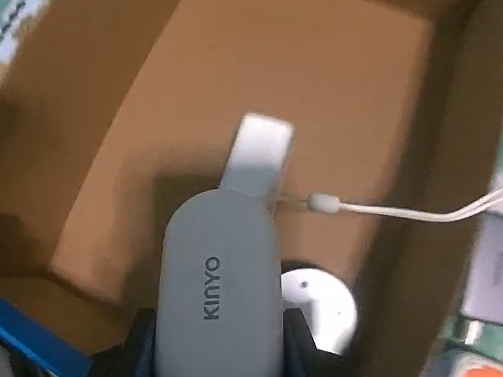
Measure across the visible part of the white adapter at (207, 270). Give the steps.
Physical size ≈ 3.2 cm
Edge pixels: (161, 269), (279, 273)
Size in the image = √((279 - 161)² + (273 - 269)²) = 118 px
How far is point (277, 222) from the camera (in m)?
0.25
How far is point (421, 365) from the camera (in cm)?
12.5
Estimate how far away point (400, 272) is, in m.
0.21
